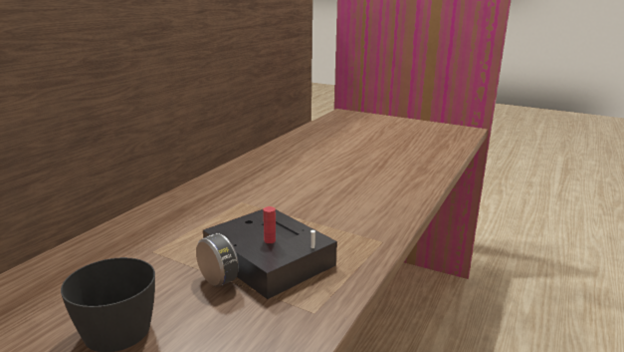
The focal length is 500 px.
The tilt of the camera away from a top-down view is 69°.
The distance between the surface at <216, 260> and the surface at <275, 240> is 12.2 centimeters.
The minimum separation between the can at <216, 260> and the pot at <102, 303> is 10.2 centimeters.
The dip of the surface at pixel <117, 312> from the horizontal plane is 83°.
